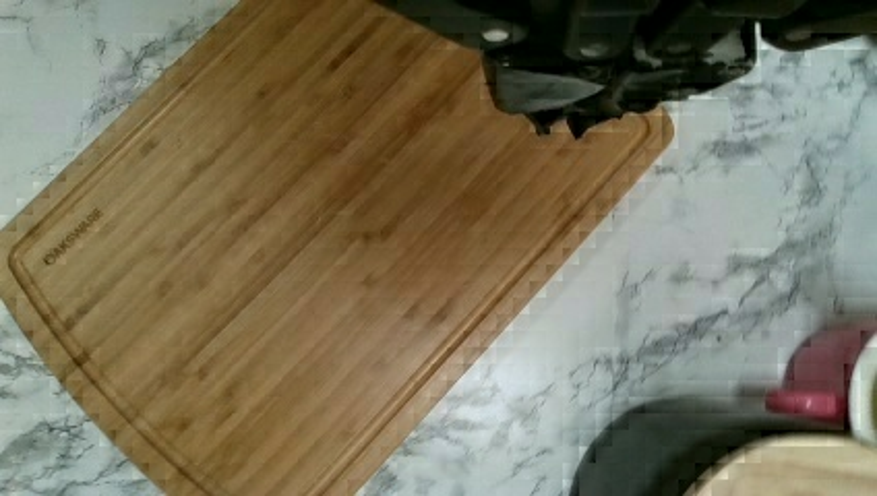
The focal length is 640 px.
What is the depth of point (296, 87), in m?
0.448
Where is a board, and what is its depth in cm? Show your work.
Location: (284, 251)
Edges: (177, 65), (472, 360)
Apparent size = √((472 - 177)² + (360 - 65)²) = 417 px
Real size ≈ 29.4 cm
Depth = focal length · real size / apparent size = 640 · 29.4 / 417 = 45.1 cm
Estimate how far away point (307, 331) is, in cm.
42.0
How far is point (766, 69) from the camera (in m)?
0.469
